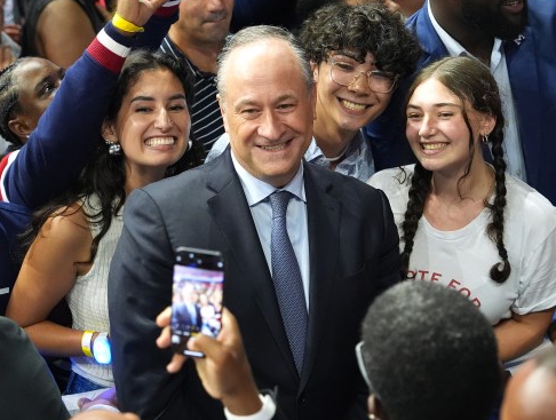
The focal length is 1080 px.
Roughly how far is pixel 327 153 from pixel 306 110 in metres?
0.81

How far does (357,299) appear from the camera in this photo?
9.27 feet

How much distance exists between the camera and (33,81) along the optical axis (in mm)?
4069

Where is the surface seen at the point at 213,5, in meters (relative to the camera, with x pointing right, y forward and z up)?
(-0.27, 4.49, 0.85)

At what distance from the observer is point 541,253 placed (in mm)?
3328

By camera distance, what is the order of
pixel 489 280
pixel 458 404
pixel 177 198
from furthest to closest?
1. pixel 489 280
2. pixel 177 198
3. pixel 458 404

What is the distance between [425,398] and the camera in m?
2.00

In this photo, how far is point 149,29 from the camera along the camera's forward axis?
3823 mm

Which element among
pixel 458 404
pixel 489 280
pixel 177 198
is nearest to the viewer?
pixel 458 404

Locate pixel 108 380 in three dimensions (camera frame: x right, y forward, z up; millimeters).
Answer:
(-539, 3408, -541)

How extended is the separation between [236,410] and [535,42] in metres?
2.14

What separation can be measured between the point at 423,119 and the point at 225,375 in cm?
153

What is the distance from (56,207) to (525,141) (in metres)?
1.63

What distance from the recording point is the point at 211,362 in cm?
214

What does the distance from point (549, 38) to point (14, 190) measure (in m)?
1.93

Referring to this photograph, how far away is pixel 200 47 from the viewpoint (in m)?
4.52

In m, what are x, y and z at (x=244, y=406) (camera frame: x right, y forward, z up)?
(-0.07, 2.22, -0.40)

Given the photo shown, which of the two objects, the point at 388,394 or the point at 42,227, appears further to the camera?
the point at 42,227

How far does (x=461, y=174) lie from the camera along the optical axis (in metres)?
3.42

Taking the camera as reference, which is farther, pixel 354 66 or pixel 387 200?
pixel 354 66

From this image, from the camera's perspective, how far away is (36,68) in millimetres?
4085

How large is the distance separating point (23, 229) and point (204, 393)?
1082 mm

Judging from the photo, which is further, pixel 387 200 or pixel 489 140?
pixel 489 140
